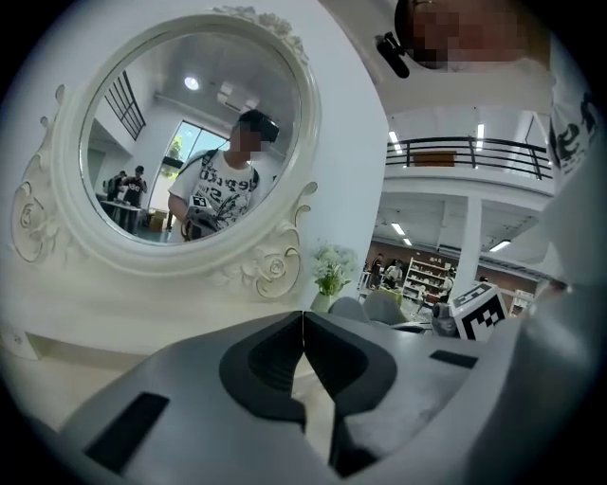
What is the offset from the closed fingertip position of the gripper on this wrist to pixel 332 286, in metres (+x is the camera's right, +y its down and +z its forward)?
(0.071, 0.069, 0.273)

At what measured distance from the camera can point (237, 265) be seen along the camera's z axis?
0.26 meters

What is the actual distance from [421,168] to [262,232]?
3.08 metres

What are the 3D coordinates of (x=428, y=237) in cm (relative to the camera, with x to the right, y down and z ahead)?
(396.9, -17.3, 373.7)

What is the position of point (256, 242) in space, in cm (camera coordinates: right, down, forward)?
(-9.4, 0.1, 27.5)

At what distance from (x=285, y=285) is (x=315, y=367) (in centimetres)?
27.2

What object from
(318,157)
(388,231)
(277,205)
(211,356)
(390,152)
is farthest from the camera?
(388,231)

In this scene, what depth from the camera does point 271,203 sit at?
0.28 m

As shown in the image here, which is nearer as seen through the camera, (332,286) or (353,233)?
(332,286)

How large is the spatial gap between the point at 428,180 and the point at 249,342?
10.377ft

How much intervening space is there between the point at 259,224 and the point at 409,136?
5766 millimetres

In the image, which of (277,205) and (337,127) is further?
(337,127)

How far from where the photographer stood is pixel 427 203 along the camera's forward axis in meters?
2.40

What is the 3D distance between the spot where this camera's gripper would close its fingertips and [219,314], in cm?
22.4

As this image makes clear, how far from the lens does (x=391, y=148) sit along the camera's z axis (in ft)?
8.60

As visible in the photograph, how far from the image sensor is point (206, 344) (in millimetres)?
55

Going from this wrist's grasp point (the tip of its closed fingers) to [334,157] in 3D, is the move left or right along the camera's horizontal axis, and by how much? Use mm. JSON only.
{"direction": "right", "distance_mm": 90}

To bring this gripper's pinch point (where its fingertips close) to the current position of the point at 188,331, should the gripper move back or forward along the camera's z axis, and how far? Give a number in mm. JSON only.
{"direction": "forward", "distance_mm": 49}

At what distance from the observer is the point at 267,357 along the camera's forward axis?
65mm

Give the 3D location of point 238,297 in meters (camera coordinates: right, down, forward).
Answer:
(-0.139, 0.118, 0.277)

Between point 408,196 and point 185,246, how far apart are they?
3277 millimetres

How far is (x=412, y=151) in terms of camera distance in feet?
7.66

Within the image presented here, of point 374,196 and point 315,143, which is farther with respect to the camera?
point 374,196

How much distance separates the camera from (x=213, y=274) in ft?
0.78

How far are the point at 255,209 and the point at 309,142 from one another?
0.698 feet

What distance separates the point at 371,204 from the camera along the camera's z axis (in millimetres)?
713

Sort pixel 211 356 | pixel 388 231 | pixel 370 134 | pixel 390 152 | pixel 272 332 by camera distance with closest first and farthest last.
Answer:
pixel 211 356 → pixel 272 332 → pixel 370 134 → pixel 390 152 → pixel 388 231
